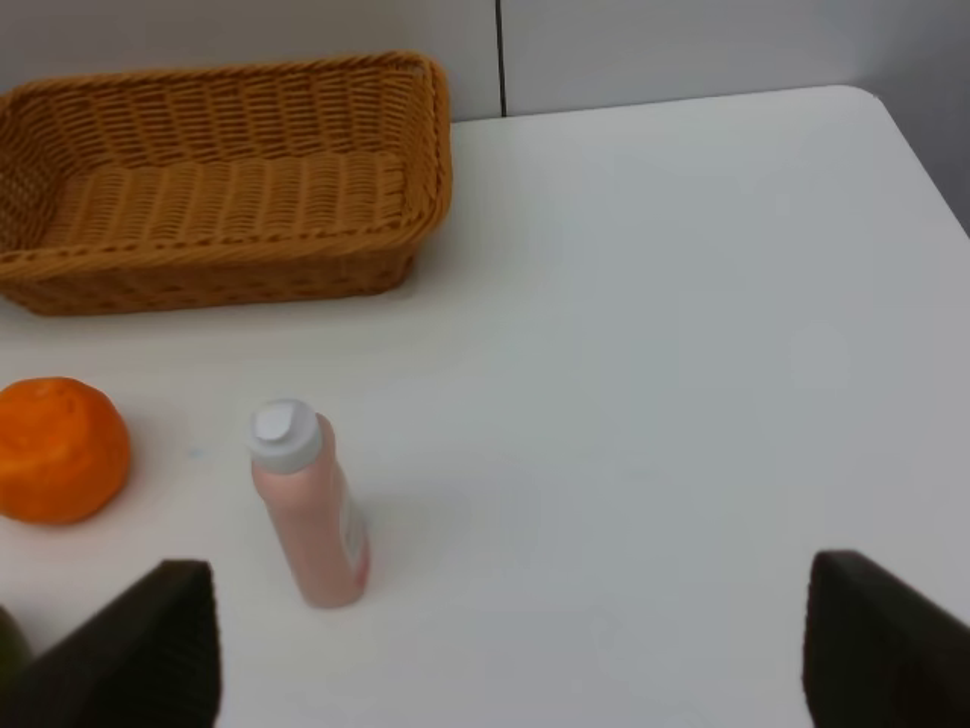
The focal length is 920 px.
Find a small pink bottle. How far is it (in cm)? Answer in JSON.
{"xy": [297, 476], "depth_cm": 35.0}
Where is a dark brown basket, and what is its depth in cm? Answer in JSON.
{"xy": [159, 190], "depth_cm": 63.4}
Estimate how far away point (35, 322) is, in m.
0.553
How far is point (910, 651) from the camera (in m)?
0.087
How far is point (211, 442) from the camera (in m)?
0.487
